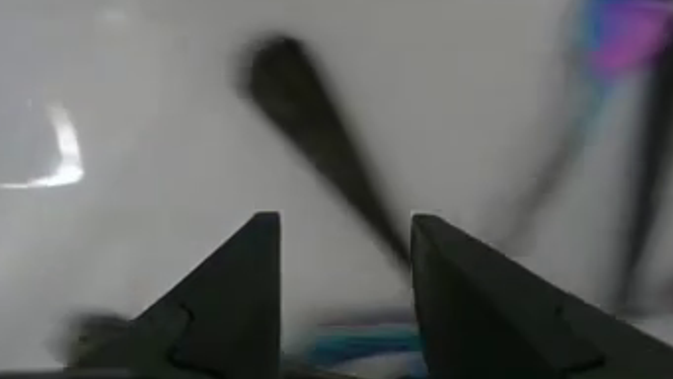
> Find the distance between the spot at pixel column 403, row 312 and the camera. Measure in cm. Answer in a sentence.
The picture puts the spot at pixel column 403, row 312 at a depth of 20.8 centimeters.
> Find the distance between the spot at pixel column 482, row 46 and the camera. Measure in cm. Answer in a sentence.
The picture puts the spot at pixel column 482, row 46 at a depth of 15.9 centimeters.
> Find the distance between the spot at pixel column 32, row 255 and the camera. Measure in cm. Answer in a sentence.
The picture puts the spot at pixel column 32, row 255 at a depth of 17.1 centimeters.
